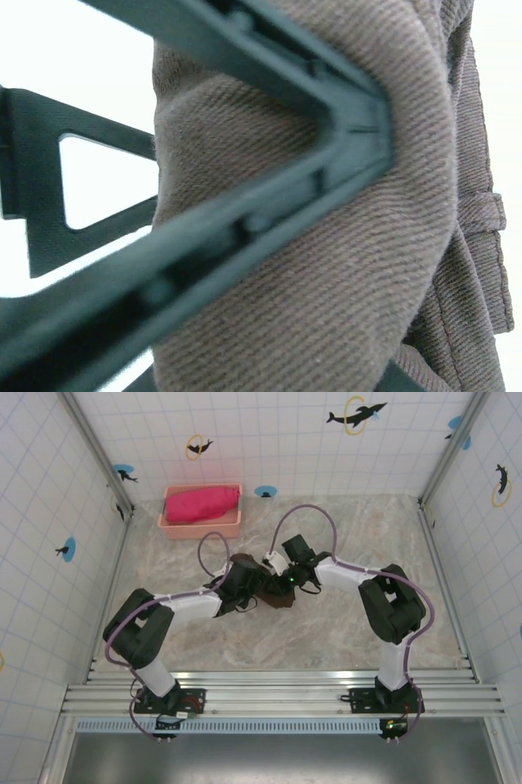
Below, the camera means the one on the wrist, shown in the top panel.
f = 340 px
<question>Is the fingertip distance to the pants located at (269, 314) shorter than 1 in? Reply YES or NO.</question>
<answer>NO</answer>
